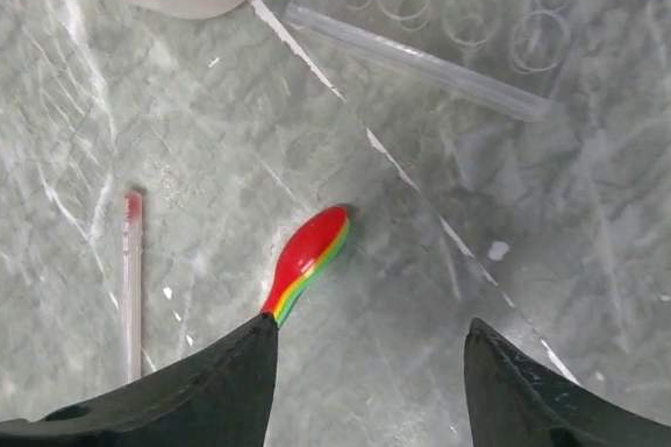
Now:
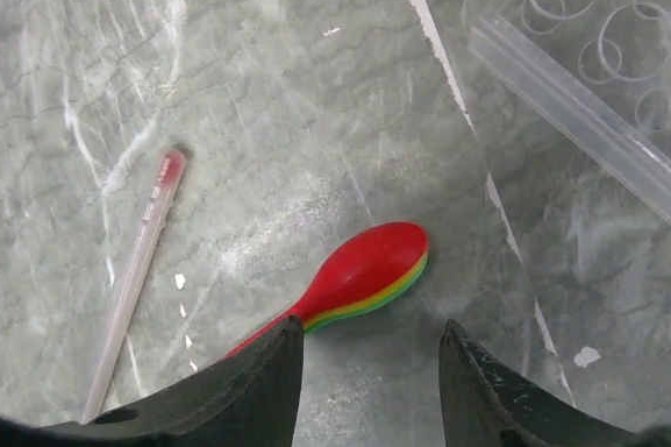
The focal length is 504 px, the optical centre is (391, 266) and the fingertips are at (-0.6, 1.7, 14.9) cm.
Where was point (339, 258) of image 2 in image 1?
[290, 248]
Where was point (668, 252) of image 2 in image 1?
[529, 142]
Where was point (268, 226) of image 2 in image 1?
[218, 227]
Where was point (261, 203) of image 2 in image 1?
[207, 210]
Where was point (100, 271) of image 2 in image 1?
[108, 305]
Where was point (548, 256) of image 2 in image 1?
[436, 178]
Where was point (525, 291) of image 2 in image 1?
[429, 212]
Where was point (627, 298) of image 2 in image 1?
[512, 191]
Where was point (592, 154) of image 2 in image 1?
[440, 85]
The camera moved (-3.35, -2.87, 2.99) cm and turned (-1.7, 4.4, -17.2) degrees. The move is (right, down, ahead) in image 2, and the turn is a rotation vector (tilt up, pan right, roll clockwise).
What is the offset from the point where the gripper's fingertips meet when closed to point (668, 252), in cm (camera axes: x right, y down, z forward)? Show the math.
In image 1: (529, 142)
Lens distortion: small
Without the rotation = (529, 142) rotated by (1.7, -4.4, 17.2) degrees = (521, 169)
Parallax in x = 521 - 668 = -147 px
Pixels from centre = 521 - 391 = 130 px
Depth = (focal length × move right - pixels from centre × move ahead) / parallax = (504 × (-3.35) - 130 × 2.99) / (-147) = (-1688.4 - 388.7) / (-147) = -2077.1 / (-147) = 14.1 cm
Right of the camera = (x - centre x) × depth / focal length = (668 - 391) × 14.1 / 504 = 7.7 cm
Down from the camera = (y - centre y) × depth / focal length = (252 - 266) × 14.1 / 504 = -0.4 cm
Offset = (right, down, depth) - fingertips = (7.7, -0.4, 14.1) - (-0.6, 1.7, 14.9) = (8.3, -2.1, -0.8) cm
Between the fingers? no
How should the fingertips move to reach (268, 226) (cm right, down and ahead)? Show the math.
In image 1: (218, 227)
Lens distortion: small
Without the rotation = (218, 227) rotated by (1.7, -4.4, 17.2) degrees = (196, 154)
Parallax in x = 196 - 268 = -72 px
Pixels from centre = 196 - 391 = -195 px
Depth = (focal length × move right - pixels from centre × move ahead) / parallax = (504 × (-3.35) - (-195) × 2.99) / (-72) = (-1688.4 - (-583.05)) / (-72) = -1105.35 / (-72) = 15.4 cm
Right of the camera = (x - centre x) × depth / focal length = (268 - 391) × 15.4 / 504 = -3.8 cm
Down from the camera = (y - centre y) × depth / focal length = (226 - 266) × 15.4 / 504 = -1.2 cm
Offset = (right, down, depth) - fingertips = (-3.8, -1.2, 15.4) - (-0.6, 1.7, 14.9) = (-3.2, -2.9, 0.5) cm
Between the fingers? no
